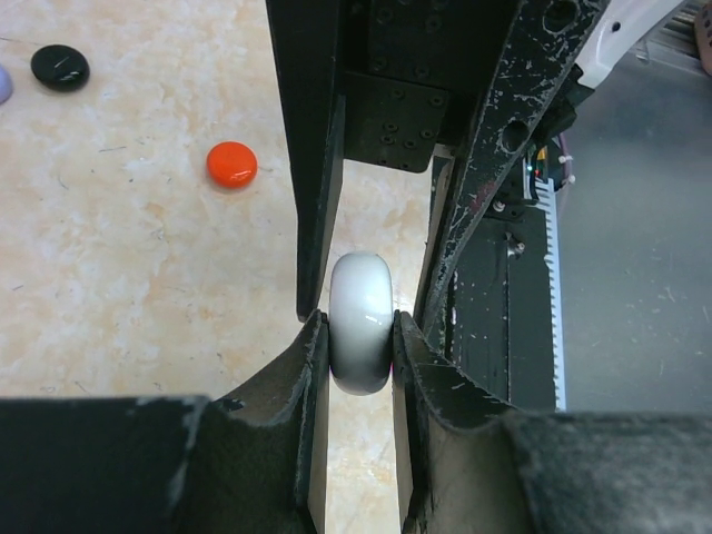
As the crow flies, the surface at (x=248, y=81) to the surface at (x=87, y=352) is 32.4 cm.
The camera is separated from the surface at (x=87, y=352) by 35.6 cm.
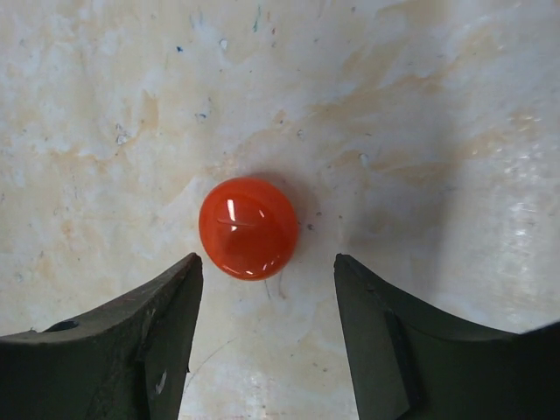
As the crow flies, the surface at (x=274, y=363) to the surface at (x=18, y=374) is 15.7 cm.
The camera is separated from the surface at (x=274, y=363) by 18.8 cm.
